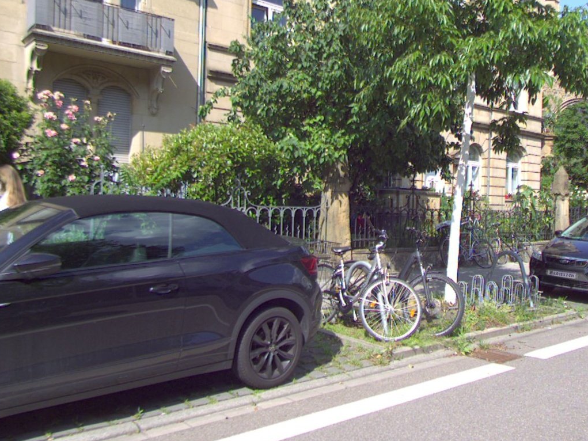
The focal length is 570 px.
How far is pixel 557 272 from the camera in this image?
9436 mm

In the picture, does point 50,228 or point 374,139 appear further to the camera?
point 374,139

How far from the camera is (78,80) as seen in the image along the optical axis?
13.8m

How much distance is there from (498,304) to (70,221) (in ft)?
20.2

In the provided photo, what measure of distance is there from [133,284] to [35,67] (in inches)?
412

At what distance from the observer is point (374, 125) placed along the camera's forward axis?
9.91m

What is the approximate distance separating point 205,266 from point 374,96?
5.34 m

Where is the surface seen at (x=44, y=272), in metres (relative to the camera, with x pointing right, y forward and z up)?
(-1.52, 3.60, -0.30)

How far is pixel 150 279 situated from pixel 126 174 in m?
5.30

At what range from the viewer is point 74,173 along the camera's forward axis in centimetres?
971

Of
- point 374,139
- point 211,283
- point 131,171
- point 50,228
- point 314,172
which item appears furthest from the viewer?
point 314,172

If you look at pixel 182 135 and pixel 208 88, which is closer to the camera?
pixel 182 135

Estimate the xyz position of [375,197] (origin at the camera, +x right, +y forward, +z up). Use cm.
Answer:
(245, 1695, 68)

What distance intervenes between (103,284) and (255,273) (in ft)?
4.08

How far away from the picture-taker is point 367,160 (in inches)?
484

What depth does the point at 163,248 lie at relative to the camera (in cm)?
566

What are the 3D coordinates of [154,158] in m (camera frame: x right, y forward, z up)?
(-2.34, 9.78, 1.01)

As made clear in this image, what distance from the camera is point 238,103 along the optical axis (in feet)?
33.9

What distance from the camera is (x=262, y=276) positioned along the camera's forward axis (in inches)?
184

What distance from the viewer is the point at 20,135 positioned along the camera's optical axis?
1044 cm

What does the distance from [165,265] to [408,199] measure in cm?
1446

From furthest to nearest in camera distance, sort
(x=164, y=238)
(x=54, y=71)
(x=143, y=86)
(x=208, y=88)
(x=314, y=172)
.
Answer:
1. (x=208, y=88)
2. (x=143, y=86)
3. (x=54, y=71)
4. (x=314, y=172)
5. (x=164, y=238)

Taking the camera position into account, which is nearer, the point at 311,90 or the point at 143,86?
the point at 311,90
